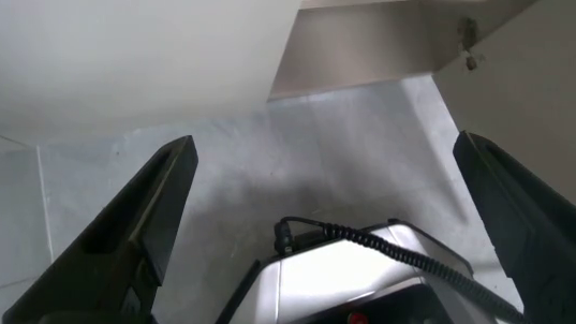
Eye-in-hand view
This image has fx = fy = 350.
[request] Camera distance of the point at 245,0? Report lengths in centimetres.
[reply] Around 32.9 cm.
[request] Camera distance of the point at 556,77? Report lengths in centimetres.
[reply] Around 47.1 cm.
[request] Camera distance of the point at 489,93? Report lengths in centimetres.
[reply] Around 58.2 cm.
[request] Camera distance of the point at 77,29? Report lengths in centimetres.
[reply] Around 31.5 cm.
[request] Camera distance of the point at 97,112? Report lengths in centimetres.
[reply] Around 50.8 cm.
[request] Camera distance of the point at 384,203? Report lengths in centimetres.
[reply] Around 80.0 cm.
